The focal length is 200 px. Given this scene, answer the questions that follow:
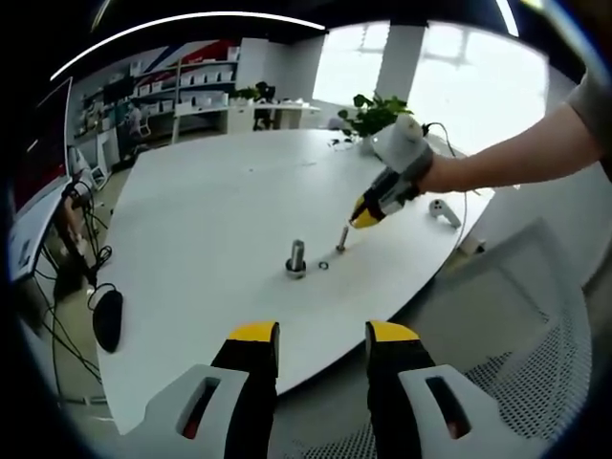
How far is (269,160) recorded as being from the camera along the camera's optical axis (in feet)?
2.502

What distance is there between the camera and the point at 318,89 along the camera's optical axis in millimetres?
4225

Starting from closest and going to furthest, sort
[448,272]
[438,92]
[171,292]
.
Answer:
[171,292] < [448,272] < [438,92]

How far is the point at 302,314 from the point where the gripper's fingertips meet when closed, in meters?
0.188

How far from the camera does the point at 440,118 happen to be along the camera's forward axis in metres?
2.378

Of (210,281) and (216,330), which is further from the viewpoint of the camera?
(210,281)

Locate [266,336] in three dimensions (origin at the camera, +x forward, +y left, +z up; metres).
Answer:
(0.087, 0.025, -0.049)

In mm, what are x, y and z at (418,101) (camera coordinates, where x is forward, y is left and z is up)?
(2557, -1670, 2197)

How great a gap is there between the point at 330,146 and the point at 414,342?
44.19 inches

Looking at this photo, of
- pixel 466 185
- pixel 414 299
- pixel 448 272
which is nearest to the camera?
pixel 466 185

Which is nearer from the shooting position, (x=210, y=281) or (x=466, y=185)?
(x=466, y=185)

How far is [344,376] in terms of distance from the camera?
231 mm

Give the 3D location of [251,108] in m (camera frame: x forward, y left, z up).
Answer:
(2.674, 1.053, 1.995)

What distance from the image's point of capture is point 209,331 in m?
0.242

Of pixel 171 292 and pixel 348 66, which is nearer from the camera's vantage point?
pixel 171 292

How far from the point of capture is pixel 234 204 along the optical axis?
492mm

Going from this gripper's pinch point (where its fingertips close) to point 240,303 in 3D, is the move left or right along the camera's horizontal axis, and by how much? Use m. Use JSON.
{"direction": "left", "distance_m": 0.119}

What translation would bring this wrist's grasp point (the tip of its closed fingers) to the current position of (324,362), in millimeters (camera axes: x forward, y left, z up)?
(115, -12, -127)

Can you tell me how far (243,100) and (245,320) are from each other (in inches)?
149.87

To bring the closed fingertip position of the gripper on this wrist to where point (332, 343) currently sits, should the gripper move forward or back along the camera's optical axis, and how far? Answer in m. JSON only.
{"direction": "forward", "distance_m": 0.140}

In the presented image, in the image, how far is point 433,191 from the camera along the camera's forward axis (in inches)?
10.53

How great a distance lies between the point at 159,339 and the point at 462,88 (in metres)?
3.708

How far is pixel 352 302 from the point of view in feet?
1.066

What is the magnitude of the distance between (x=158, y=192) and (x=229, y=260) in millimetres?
410

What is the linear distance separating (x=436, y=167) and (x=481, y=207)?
0.926 m

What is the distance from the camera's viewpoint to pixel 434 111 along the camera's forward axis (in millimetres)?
2410

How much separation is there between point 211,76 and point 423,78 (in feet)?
16.968
